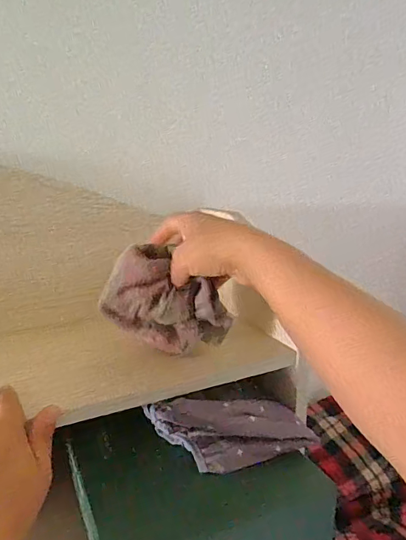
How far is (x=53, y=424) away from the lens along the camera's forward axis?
33.0 centimetres

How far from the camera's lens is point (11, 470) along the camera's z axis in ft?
0.957

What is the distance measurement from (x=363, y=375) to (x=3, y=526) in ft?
0.854

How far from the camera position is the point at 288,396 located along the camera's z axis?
462mm

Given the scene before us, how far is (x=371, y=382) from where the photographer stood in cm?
28.0

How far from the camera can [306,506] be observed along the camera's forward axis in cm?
63.4

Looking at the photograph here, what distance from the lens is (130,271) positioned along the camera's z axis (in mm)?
413

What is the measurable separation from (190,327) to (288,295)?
0.128 m

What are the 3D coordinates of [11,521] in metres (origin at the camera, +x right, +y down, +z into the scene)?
(-0.132, 0.175, 0.278)

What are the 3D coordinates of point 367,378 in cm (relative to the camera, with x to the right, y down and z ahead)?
(10.5, 7.1, 28.2)

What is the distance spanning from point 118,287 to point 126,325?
0.140 feet

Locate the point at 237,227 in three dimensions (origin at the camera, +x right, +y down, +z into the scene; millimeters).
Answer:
(28, -34, 372)

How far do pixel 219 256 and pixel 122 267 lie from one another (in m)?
0.100

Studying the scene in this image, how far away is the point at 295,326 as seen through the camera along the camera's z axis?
33.0cm

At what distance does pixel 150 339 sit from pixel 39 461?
6.34 inches

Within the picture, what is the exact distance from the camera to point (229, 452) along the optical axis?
0.405 m

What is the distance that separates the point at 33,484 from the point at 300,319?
23.4cm

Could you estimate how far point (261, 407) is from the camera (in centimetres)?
43.9
